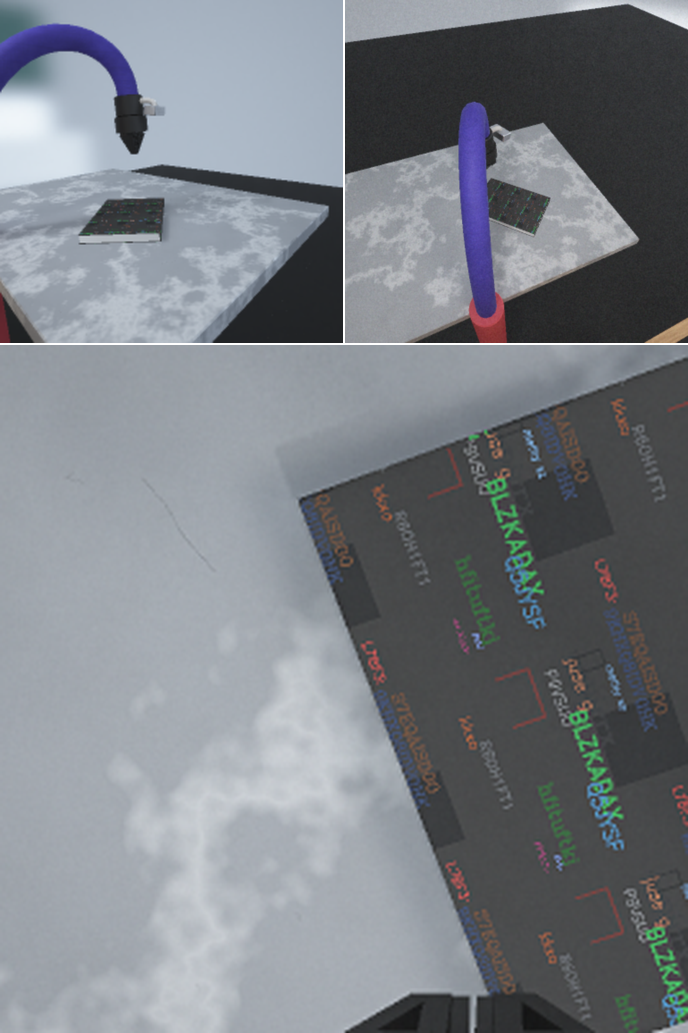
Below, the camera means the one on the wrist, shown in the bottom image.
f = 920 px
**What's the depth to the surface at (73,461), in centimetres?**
I'd say 25 cm.

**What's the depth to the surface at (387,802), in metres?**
0.25 m, roughly.

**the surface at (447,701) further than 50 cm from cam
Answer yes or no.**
No.

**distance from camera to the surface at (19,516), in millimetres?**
Maybe 255 mm.

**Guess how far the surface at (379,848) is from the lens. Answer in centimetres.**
Somewhere near 26 cm.

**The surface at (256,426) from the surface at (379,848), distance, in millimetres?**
Close to 117 mm.

